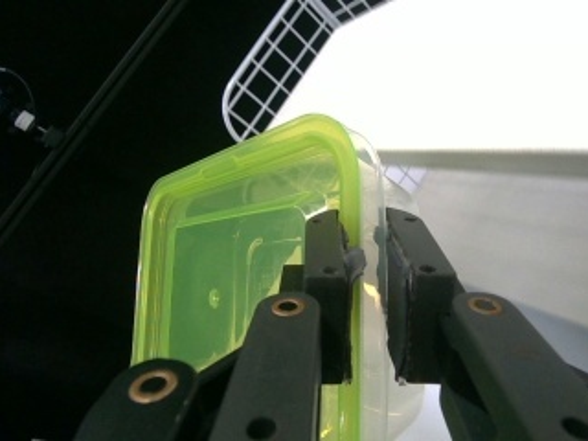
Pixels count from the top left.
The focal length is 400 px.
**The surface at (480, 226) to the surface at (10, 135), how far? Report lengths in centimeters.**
110.6 cm

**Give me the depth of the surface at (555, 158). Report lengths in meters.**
0.120 m

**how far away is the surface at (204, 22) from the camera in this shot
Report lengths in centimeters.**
113.3 cm

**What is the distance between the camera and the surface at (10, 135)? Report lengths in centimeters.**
102.0 cm

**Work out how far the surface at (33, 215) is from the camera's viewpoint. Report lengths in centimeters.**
105.4 cm

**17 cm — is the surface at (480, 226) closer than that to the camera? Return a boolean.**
False

